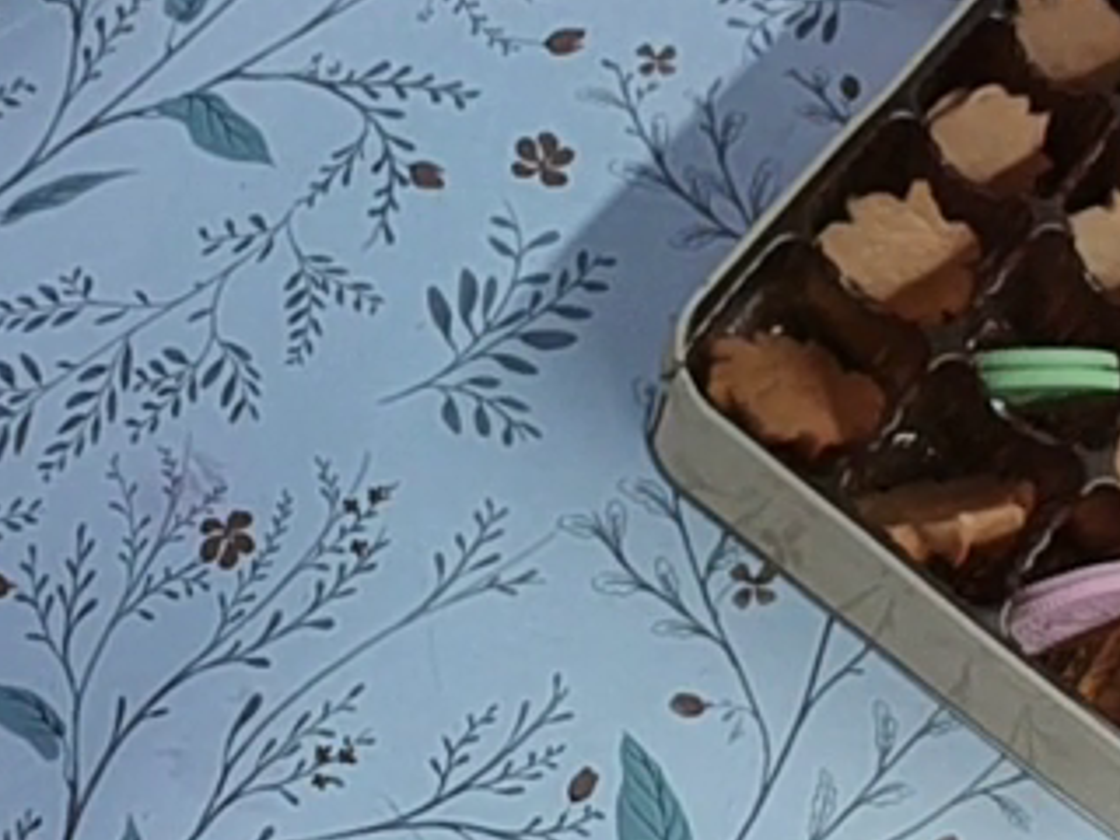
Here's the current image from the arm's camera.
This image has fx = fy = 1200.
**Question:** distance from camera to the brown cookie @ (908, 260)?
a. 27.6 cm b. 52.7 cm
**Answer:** a. 27.6 cm

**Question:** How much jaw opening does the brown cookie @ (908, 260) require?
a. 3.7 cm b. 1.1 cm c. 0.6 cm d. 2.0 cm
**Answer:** a. 3.7 cm

